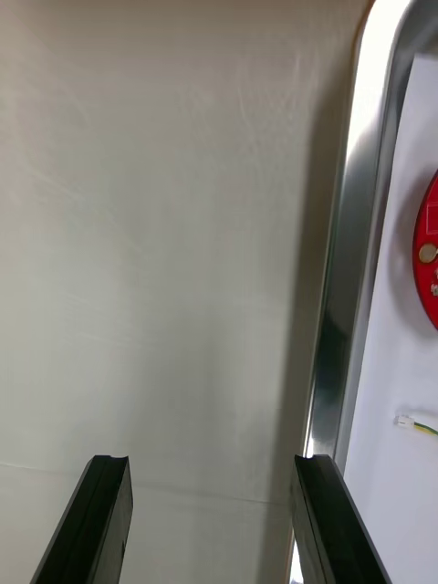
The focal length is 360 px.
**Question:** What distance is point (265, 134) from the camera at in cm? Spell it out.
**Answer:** fourteen centimetres

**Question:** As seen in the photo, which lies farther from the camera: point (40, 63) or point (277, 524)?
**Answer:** point (277, 524)

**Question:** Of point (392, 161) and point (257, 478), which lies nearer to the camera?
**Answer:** point (392, 161)

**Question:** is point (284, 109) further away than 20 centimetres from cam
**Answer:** no

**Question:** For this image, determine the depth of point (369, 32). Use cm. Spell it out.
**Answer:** twelve centimetres

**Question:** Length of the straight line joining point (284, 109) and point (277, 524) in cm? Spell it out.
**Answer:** eighteen centimetres

